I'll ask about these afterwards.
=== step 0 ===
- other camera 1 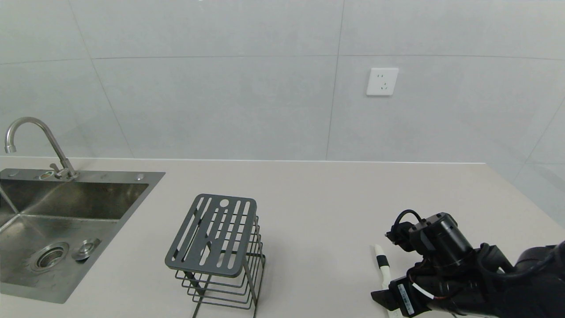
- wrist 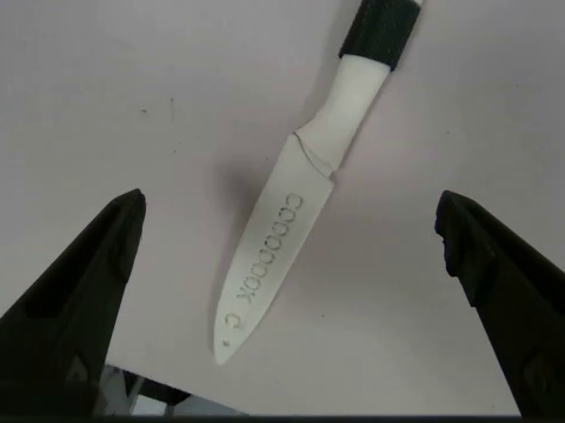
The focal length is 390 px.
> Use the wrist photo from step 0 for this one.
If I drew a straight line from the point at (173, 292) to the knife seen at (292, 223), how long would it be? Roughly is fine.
0.07 m
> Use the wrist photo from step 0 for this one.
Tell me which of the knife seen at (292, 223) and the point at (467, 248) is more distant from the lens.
the knife seen at (292, 223)
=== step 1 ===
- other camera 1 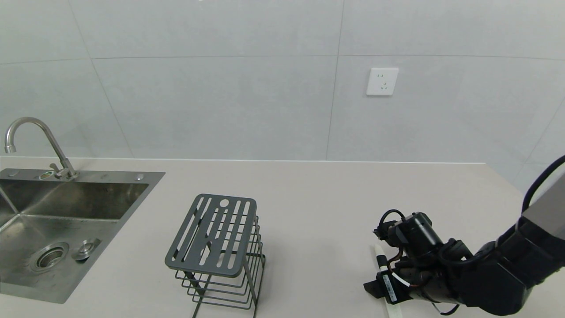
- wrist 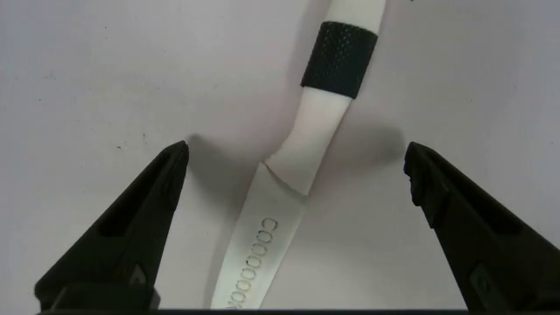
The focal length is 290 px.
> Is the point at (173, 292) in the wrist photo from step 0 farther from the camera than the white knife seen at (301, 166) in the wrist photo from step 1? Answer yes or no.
yes
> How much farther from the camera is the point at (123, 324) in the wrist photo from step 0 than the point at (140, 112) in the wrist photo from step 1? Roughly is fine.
0.06 m
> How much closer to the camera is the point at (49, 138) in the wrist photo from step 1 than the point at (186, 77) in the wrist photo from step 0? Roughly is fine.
0.03 m
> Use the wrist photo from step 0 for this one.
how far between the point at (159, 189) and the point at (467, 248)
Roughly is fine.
0.12 m
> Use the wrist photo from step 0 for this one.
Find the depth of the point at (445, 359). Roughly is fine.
0.18 m
